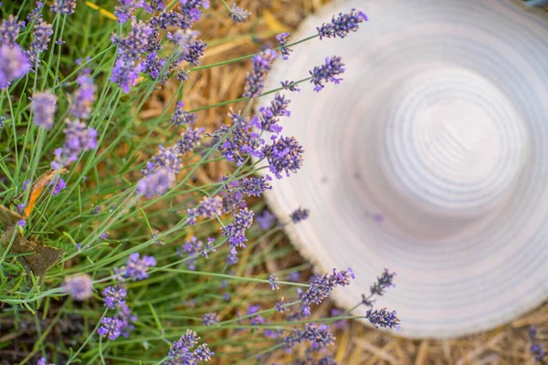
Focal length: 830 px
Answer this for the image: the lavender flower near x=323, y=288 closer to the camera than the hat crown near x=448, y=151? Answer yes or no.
Yes.
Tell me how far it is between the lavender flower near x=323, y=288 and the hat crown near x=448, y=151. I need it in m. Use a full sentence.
Going straight from the lavender flower near x=323, y=288 to the hat crown near x=448, y=151 covers 0.308 m.
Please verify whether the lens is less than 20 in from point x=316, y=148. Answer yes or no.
No.
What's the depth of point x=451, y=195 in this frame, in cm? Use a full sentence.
The distance between the lens and point x=451, y=195 is 89.9 cm.
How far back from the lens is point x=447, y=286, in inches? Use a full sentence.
From the viewpoint of this photo, point x=447, y=286 is 38.6 in away.
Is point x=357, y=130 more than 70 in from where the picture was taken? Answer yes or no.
No.
